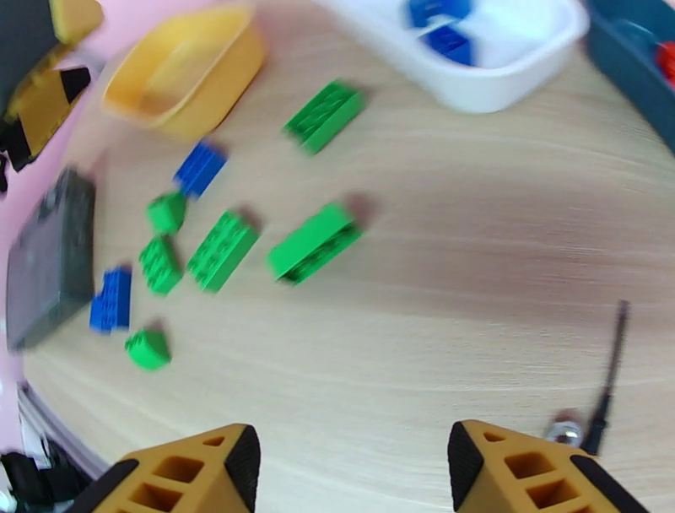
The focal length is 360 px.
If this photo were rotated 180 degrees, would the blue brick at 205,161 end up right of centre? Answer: yes
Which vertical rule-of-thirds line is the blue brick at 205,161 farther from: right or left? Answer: right
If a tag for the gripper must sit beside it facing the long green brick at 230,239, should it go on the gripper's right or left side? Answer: left
